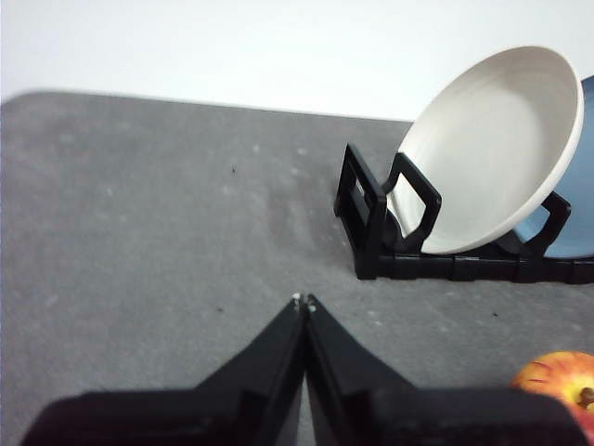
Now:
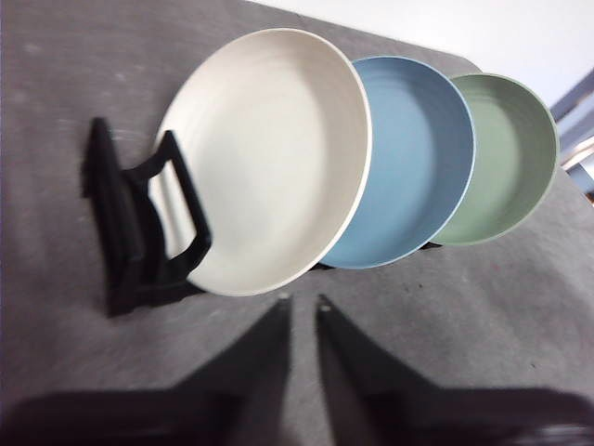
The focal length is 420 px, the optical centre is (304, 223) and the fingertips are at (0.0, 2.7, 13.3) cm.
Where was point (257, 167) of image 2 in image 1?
[477, 166]
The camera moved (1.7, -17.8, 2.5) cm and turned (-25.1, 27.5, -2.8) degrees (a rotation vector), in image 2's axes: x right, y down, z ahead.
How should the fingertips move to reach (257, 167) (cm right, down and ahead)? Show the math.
Same point in image 1: (477, 166)
Lens distortion: small
Without the rotation = (477, 166) rotated by (25.1, -27.5, 2.8) degrees = (281, -32)
Shift in y = -32 - 167 = -199 px
Pixels from centre = -32 - 223 = -255 px
Depth = (focal length * move down - pixels from centre * move ahead) / shift = (420 * (-17.8) - (-255) * 2.5) / (-199) = (-7476 - (-637.5)) / (-199) = -6838.5 / (-199) = 34.4 cm
Right of the camera = (x - centre x) * depth / focal length = (257 - 304) * 34.4 / 420 = -3.8 cm
Down from the camera = (y - centre y) * depth / focal length = (167 - 223) * 34.4 / 420 = -4.6 cm
Offset = (right, down, depth) - fingertips = (-3.8, -4.6, 34.4) - (0.0, 2.7, 13.3) = (-3.8, -7.3, 21.1) cm
Would closing now pinch that exact spot? no
